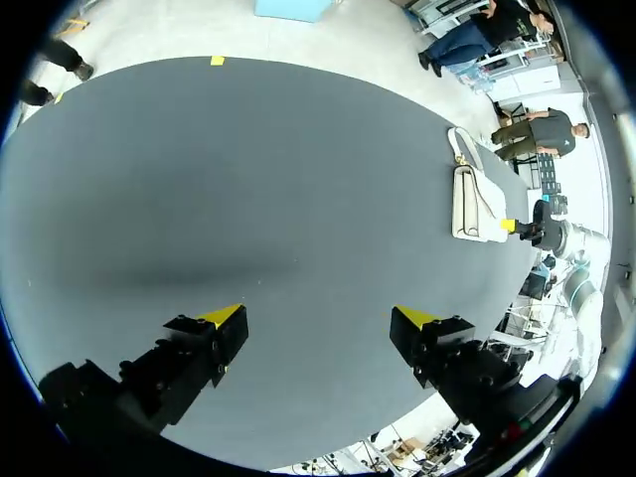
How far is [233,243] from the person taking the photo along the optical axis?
191 millimetres

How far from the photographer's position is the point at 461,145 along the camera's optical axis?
0.36 meters

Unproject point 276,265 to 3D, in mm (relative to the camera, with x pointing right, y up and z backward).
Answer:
(-42, -29, -210)

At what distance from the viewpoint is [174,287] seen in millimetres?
167

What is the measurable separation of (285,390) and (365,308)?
0.508 feet

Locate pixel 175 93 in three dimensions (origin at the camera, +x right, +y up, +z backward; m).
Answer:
(-0.155, 0.155, -0.149)

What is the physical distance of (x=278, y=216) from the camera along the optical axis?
0.21 meters

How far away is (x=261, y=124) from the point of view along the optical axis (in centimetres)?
19.4

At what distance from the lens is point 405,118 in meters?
0.28

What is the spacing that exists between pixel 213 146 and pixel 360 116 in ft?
0.62

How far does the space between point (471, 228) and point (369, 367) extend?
1.016ft

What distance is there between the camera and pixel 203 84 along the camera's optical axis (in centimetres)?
16.1

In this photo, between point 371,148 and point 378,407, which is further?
point 378,407

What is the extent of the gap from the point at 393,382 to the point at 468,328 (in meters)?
0.34

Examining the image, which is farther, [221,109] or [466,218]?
[466,218]

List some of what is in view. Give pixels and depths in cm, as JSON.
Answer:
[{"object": "bag", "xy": [475, 205], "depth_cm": 31.8}]

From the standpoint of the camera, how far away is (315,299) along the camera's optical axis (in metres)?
0.23

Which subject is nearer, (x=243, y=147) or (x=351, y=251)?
(x=243, y=147)
